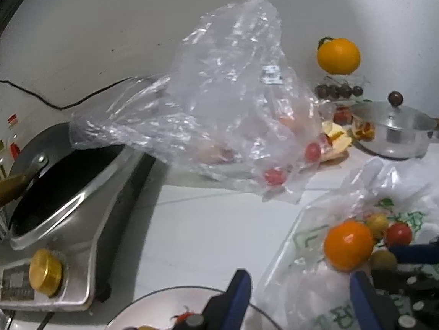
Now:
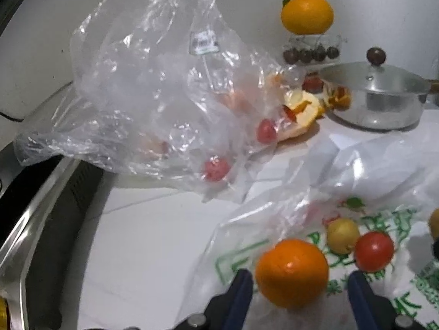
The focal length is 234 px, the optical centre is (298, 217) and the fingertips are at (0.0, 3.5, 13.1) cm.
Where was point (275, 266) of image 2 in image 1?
[342, 236]
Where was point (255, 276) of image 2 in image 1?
[323, 247]
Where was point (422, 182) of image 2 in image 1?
[430, 193]
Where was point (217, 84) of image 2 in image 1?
[281, 110]
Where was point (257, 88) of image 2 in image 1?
[308, 117]
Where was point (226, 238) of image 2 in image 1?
[308, 217]
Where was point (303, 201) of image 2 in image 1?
[361, 196]
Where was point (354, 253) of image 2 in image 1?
[385, 238]
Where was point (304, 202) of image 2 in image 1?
[361, 196]
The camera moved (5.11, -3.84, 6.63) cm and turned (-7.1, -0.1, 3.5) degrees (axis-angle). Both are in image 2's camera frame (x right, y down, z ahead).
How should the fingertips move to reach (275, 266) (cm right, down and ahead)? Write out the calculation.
In image 1: (342, 236)
Lens distortion: small
Corrected for the turn = (342, 236) rotated by (7.1, 0.1, -3.5) degrees = (343, 204)
Disparity in x = 343 − 275 = 68 px
Pixels from centre = 343 − 298 = 45 px
Depth = (focal length × move right − pixels from centre × move ahead) / disparity = (234 × 5.11 − 45 × 6.63) / 68 = (1195.74 − 298.35) / 68 = 897.39 / 68 = 13.2 cm
Right of the camera = (x − centre x) × depth / focal length = (275 − 298) × 13.2 / 234 = -1.3 cm
Down from the camera = (y − centre y) × depth / focal length = (266 − 217) × 13.2 / 234 = 2.8 cm
Offset = (right, down, depth) − fingertips = (-1.3, 2.8, 13.2) − (0.0, 3.5, 13.1) = (-1.3, -0.7, 0.1) cm
Between the fingers? yes
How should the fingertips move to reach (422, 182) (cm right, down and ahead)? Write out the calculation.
In image 1: (430, 193)
Lens distortion: too large to triangulate
Depth ≈ 16.7 cm
Right of the camera ≈ 9.9 cm
Down from the camera ≈ -2.8 cm
Offset = (right, down, depth) − fingertips = (9.9, -2.8, 16.7) − (0.0, 3.5, 13.1) = (9.9, -6.3, 3.6) cm
Between the fingers? no
